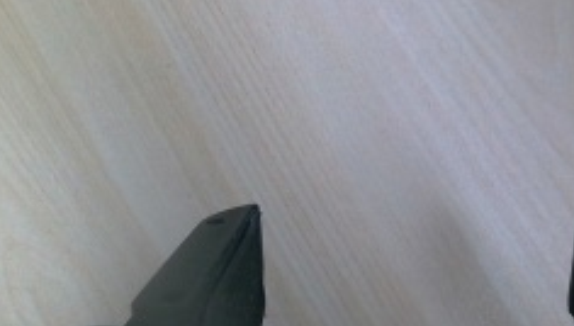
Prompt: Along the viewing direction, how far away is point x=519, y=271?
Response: 14.8 cm

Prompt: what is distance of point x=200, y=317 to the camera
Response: 7.1 cm

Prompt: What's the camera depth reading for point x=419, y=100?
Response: 15.4 cm

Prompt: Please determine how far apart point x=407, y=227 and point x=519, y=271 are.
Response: 3.6 cm

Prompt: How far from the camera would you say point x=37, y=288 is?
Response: 16.8 cm

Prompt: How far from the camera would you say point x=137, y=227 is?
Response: 16.4 cm

